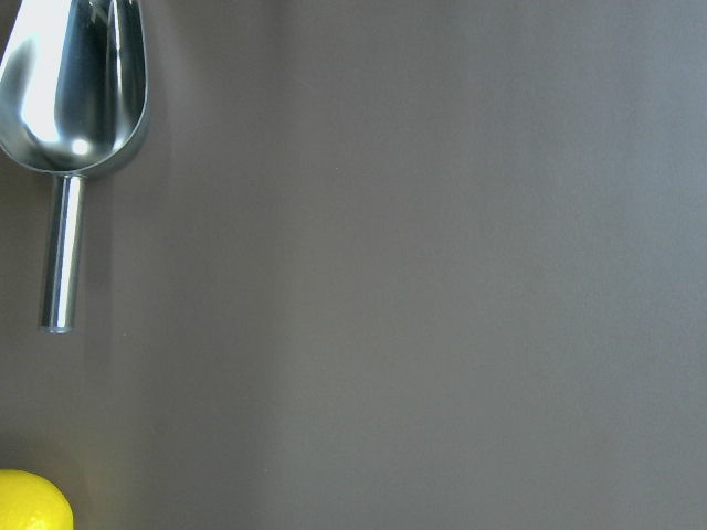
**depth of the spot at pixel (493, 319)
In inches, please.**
13.6

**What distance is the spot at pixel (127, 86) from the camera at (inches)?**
13.3

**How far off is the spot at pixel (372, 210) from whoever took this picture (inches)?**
13.6

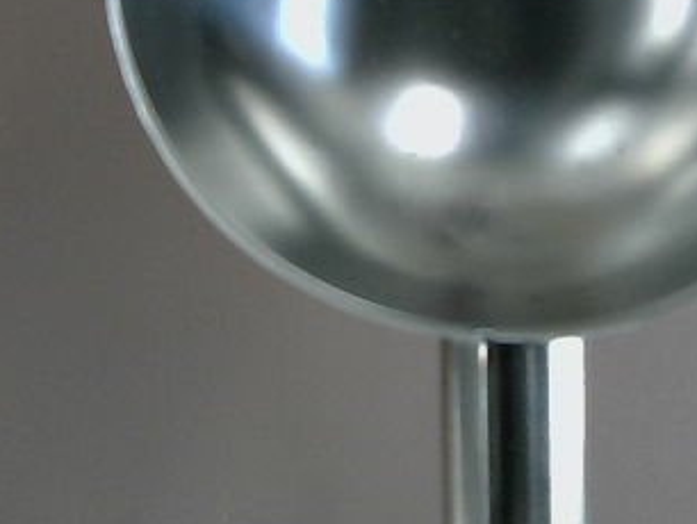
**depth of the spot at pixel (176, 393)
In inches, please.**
16.5

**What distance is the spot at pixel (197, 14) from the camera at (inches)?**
5.2

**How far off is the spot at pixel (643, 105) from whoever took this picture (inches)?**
5.2

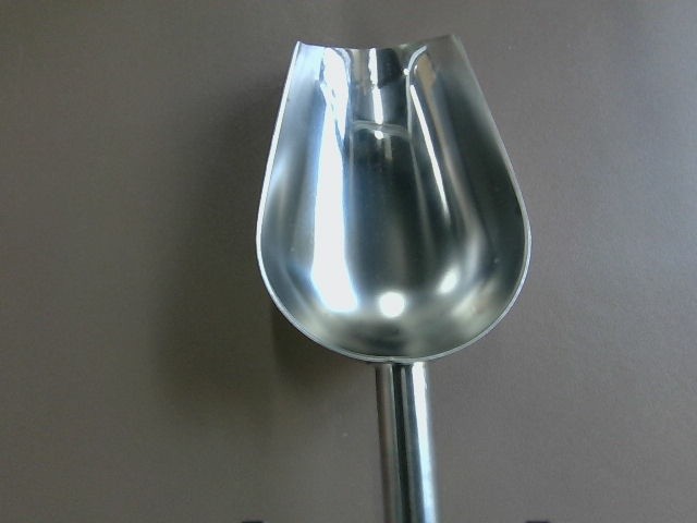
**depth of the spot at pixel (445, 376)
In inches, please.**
8.4

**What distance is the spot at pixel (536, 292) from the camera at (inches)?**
8.6

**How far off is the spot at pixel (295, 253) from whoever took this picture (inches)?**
7.6

